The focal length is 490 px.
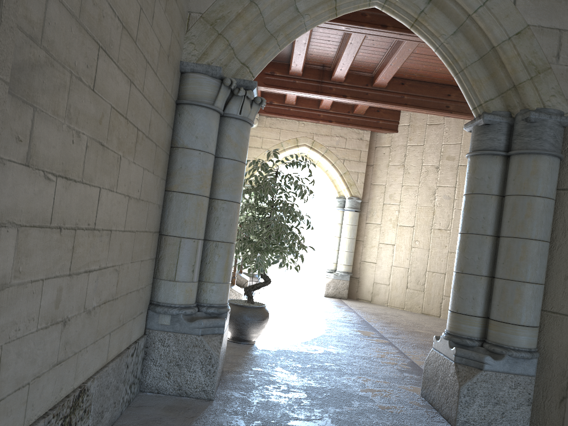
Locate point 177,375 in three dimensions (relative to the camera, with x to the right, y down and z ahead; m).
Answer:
(-0.55, 0.72, 2.56)

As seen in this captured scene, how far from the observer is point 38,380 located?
4.37 ft

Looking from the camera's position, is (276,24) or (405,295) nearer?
(276,24)

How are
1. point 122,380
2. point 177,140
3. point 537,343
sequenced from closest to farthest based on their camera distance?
point 122,380 → point 177,140 → point 537,343

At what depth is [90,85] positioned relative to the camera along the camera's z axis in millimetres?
1423

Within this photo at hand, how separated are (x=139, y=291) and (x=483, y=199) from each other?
194 cm

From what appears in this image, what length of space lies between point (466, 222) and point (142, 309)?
1.87 meters

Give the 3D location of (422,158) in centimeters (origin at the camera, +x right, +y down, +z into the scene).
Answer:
(226, -126, 801)

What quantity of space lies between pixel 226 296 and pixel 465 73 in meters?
1.88

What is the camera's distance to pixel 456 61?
2.84 m

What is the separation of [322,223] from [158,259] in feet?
25.9

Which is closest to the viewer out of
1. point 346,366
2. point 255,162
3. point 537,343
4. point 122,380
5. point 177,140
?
point 122,380

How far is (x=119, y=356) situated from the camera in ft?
6.82

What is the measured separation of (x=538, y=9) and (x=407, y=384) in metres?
2.43

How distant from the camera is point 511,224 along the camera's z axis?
2.69 metres

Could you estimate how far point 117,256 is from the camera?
1912 mm

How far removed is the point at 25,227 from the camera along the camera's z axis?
45.3 inches

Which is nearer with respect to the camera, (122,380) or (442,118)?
(122,380)

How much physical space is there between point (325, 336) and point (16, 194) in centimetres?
397

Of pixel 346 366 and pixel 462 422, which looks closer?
pixel 462 422

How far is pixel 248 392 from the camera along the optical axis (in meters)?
2.77

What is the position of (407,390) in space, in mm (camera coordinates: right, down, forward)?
(817, 1021, 3238)

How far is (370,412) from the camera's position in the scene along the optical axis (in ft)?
8.85
